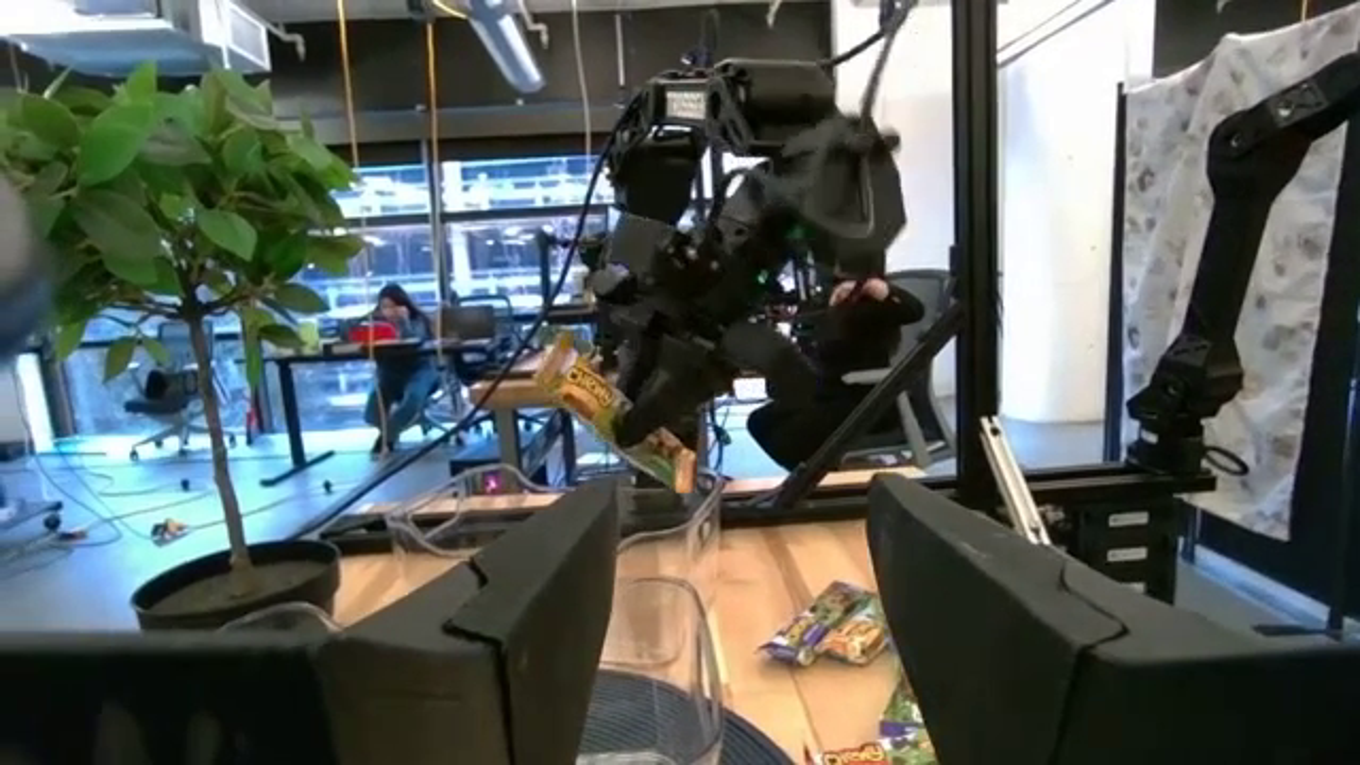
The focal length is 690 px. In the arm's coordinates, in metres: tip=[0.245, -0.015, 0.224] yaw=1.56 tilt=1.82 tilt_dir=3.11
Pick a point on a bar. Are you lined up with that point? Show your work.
Bar: pixel (606, 411)
Spot straight below the gripper: below the image
Gap right in the image ~ -0.064 m
Gap up in the image ~ 0.337 m
Image right, in the arm's axes = (cos(yaw), sin(yaw)) = (cos(1.56), sin(1.56)) = (0.011, 1.000)
Image up, in the arm's axes = (-sin(yaw), cos(yaw)) = (-1.000, 0.011)
Move = gap right * image right + gap up * image up = -0.064 * (0.011, 1.000) + 0.337 * (-1.000, 0.011) = (-0.338, -0.060) m
Goal = tip + move = (0.245, -0.015) + (-0.338, -0.060) = (-0.093, -0.075) m
Length of the move = sqrt((-0.338)**2 + (-0.060)**2) = 0.343 m
Lined up (within 0.02 m)? 0.343 >= 0.02, so no
